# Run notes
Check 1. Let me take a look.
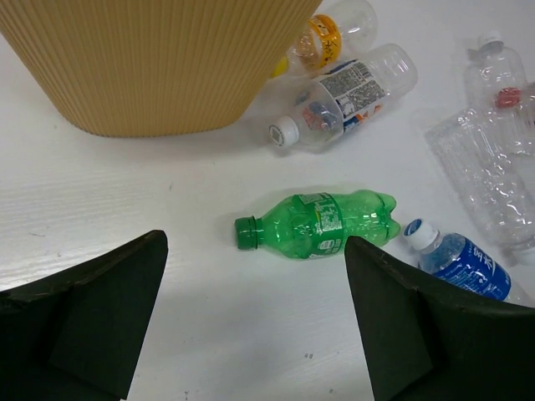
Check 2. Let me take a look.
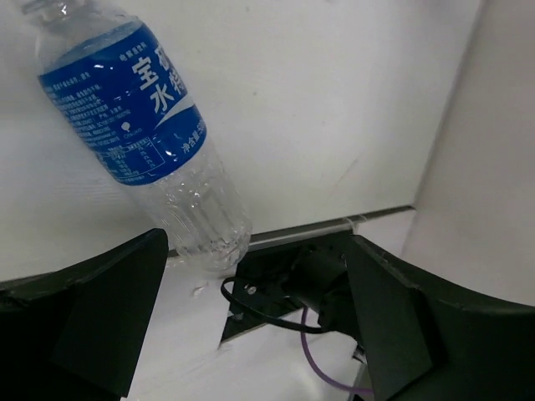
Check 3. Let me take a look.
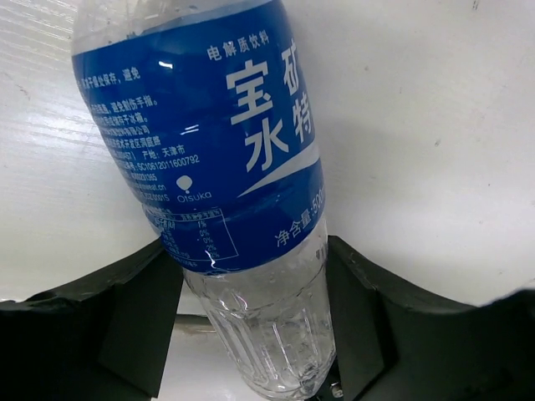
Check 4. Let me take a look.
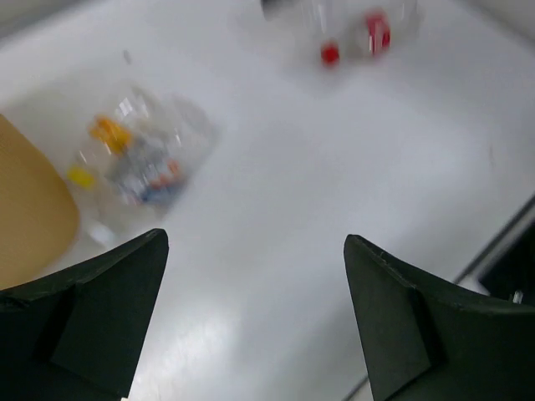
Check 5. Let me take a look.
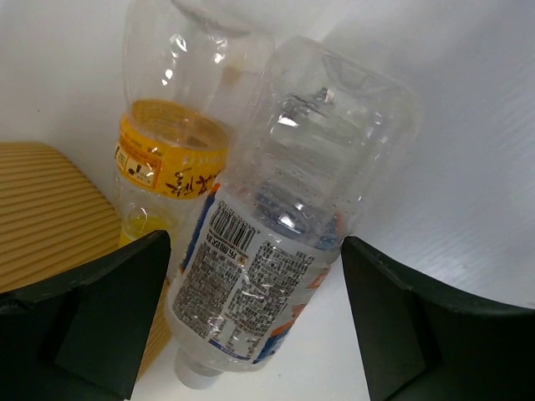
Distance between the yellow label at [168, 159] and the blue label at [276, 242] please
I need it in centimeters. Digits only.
6.4
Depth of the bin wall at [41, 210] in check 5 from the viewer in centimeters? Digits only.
18.9
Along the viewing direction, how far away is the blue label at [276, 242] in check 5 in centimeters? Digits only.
13.2
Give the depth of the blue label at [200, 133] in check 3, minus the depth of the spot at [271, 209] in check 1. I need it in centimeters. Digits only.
-26.6
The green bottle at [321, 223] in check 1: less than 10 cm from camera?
no
